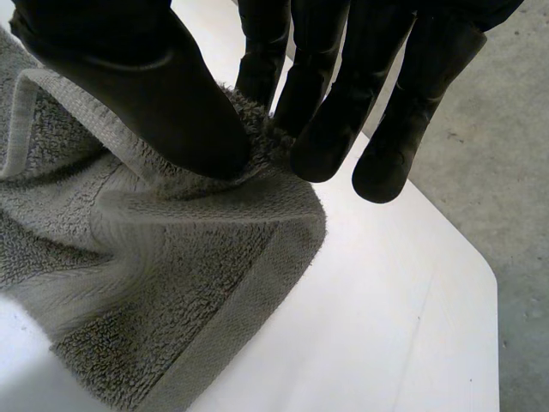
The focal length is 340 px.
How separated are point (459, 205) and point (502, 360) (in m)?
0.341

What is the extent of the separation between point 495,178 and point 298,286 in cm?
45.3

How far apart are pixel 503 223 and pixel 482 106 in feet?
0.680

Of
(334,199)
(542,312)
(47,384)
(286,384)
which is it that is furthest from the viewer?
(542,312)

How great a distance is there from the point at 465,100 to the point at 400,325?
397mm

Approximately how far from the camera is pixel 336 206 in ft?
1.383

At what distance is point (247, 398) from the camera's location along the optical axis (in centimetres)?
21.9

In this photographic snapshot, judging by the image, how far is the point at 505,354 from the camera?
663 mm

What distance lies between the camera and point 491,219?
59.0 cm

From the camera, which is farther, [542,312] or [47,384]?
[542,312]

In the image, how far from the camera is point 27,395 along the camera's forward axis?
0.539ft

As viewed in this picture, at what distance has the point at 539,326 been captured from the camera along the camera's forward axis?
611mm

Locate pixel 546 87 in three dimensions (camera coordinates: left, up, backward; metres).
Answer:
(-0.401, 0.169, -0.488)

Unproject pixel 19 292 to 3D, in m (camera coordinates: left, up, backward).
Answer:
(0.137, -0.048, -0.181)

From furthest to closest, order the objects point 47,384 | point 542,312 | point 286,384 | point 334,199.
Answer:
point 542,312, point 334,199, point 286,384, point 47,384

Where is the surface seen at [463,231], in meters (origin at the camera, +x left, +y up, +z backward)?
(-0.355, -0.052, -0.621)

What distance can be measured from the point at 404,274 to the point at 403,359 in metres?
0.115

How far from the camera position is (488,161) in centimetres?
56.1

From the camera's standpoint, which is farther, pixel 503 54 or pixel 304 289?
pixel 503 54

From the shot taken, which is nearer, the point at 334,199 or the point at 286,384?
the point at 286,384

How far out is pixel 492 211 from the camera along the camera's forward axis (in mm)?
584

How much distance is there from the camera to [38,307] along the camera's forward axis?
0.179 meters

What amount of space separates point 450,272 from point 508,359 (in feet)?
1.092
